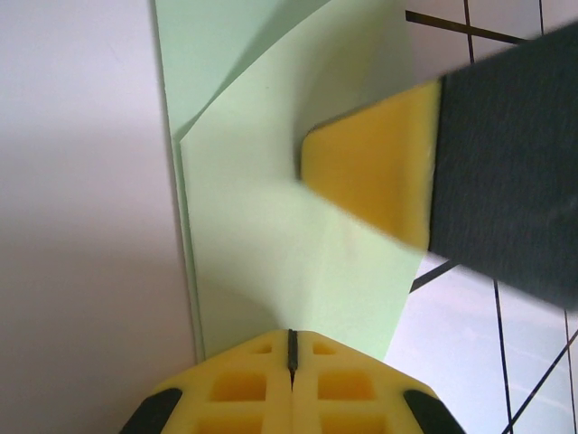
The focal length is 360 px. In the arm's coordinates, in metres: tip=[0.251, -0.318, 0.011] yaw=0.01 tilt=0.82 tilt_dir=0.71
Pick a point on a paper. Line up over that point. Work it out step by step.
Paper: at (284, 261)
Going straight down, the gripper lands at: (281, 344)
Error right in the image: about 0.000 m
Error up in the image: about 0.022 m
Image right, in the arm's axes = (cos(yaw), sin(yaw)) = (cos(0.01), sin(0.01)) = (1.000, 0.010)
Image up, in the arm's axes = (-sin(yaw), cos(yaw)) = (-0.010, 1.000)
Move = error right * image right + error up * image up = 0.000 * (1.000, 0.010) + 0.022 * (-0.010, 1.000) = (0.000, 0.022) m
Target = tip + move = (0.251, -0.318) + (0.000, 0.022) = (0.251, -0.296) m
Distance to move = sqrt(0.000^2 + 0.022^2) = 0.022 m
Lined up to begin with (within 0.02 m)? 0.022 >= 0.02, so no
